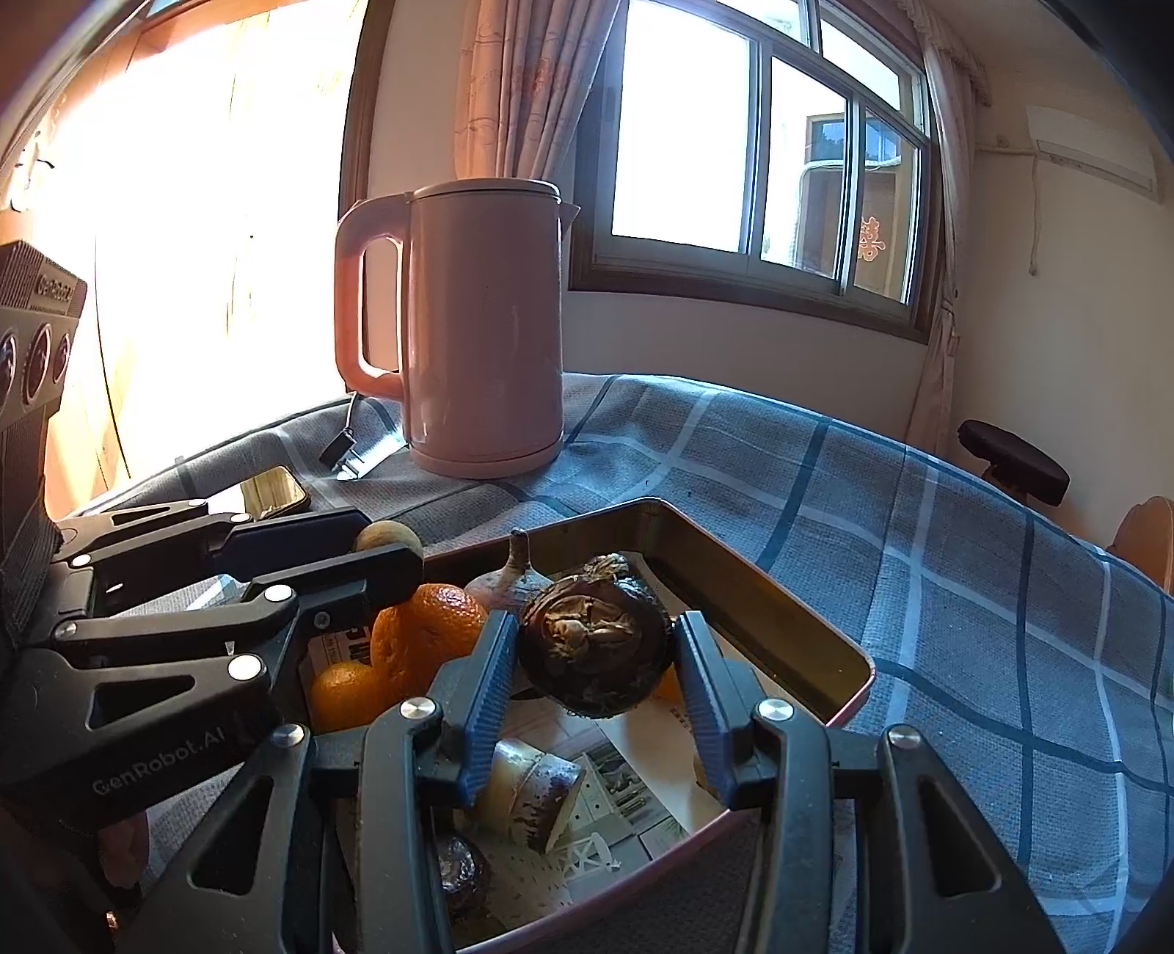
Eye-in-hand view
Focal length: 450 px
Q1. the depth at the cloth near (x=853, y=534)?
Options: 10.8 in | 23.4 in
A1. 10.8 in

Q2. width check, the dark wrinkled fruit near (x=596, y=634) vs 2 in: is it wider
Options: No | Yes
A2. No

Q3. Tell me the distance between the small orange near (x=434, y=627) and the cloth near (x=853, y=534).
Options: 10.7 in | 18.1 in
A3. 10.7 in

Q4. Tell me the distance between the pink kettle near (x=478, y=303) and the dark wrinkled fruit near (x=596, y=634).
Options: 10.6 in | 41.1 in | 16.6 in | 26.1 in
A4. 10.6 in

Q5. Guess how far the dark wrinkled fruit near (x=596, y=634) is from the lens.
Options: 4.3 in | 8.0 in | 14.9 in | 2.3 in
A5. 4.3 in

